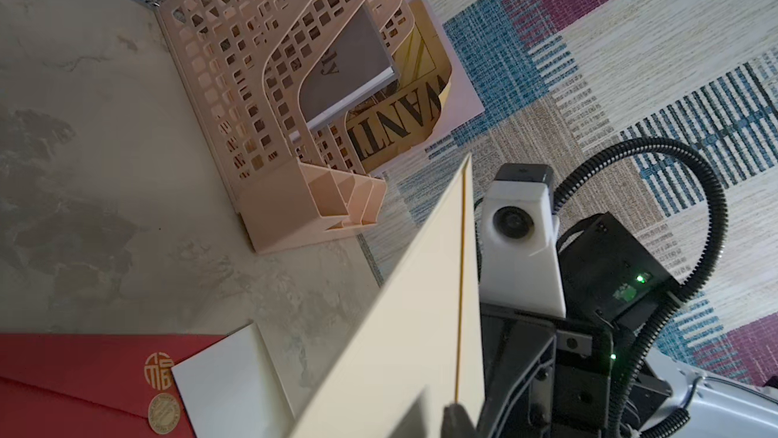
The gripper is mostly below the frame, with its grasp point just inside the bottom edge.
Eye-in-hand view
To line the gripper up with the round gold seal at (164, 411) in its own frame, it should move 0.163m to the left and 0.157m down.
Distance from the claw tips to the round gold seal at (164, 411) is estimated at 0.255m.
